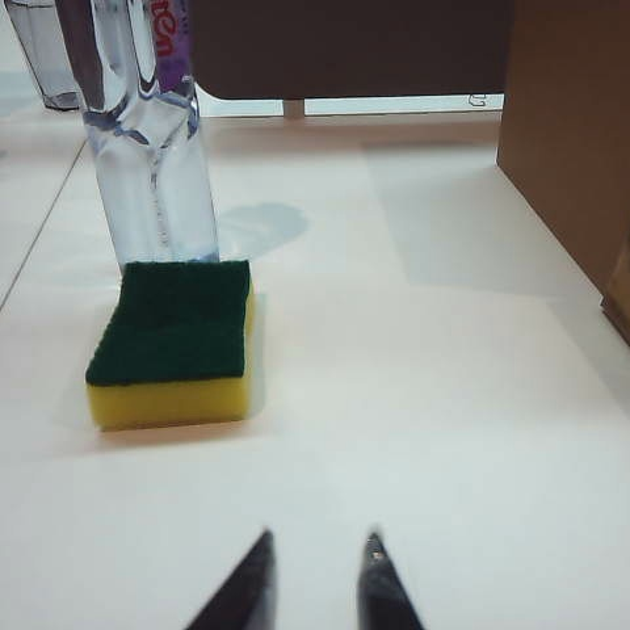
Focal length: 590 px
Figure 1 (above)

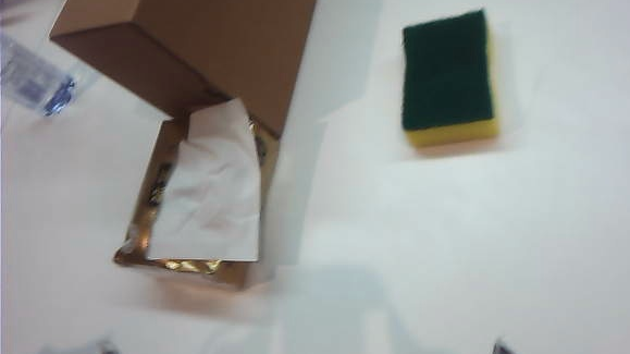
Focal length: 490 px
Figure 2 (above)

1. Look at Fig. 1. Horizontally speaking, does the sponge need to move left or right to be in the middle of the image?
Right.
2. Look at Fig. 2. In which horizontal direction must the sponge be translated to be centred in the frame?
Left.
